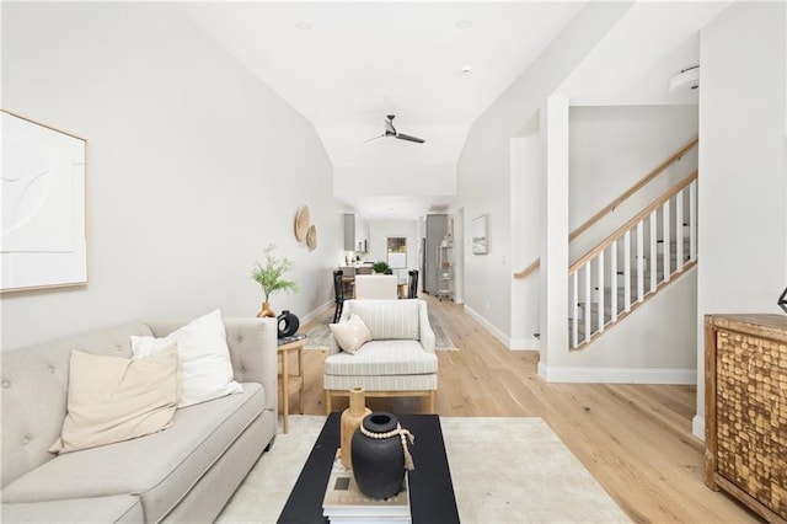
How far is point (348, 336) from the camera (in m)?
2.44
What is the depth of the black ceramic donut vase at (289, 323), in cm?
252.0
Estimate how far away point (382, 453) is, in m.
1.01
